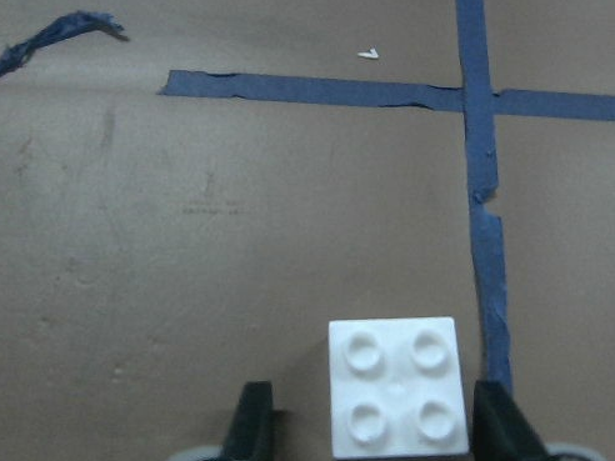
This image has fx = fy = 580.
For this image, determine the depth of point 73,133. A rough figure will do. That's 19 centimetres.
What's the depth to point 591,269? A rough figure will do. Approximately 17 centimetres.
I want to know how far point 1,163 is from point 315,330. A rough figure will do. ~11 centimetres
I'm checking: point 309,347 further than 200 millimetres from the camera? no
